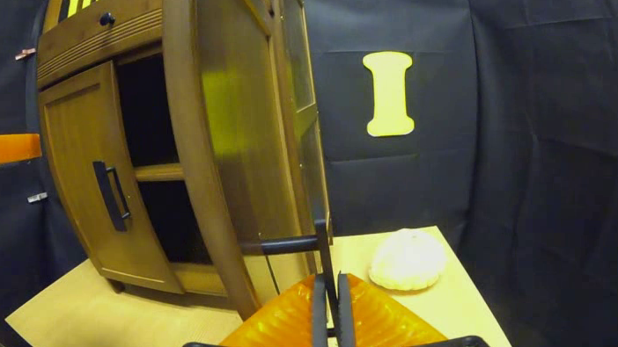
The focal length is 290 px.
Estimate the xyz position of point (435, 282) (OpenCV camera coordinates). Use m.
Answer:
(0.276, 0.285, 0.546)

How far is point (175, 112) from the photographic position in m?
0.08

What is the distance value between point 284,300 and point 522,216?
37.26 inches

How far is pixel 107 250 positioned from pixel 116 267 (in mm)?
56

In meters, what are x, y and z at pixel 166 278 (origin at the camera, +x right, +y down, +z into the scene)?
(-0.291, 0.249, 0.492)

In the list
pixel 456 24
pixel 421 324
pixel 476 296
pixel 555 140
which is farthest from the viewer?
pixel 456 24

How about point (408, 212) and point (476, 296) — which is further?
point (408, 212)

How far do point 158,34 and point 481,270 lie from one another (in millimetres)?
1310

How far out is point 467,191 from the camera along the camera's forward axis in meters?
1.01

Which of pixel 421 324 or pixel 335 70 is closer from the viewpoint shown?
pixel 421 324

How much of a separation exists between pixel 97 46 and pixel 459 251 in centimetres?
144.1

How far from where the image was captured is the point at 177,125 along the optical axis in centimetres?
8.2

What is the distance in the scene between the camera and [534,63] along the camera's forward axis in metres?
0.56

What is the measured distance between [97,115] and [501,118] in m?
1.10

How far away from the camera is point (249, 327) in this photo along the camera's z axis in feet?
0.29

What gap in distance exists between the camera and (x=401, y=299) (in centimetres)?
52.4

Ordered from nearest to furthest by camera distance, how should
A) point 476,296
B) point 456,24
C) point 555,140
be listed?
point 476,296, point 555,140, point 456,24

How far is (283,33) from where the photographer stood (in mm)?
327

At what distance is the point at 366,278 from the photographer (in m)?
0.63

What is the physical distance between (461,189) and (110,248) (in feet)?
3.83

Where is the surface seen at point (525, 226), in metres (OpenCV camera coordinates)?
(0.699, 0.218, 0.713)

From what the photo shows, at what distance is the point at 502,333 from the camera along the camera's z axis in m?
0.34
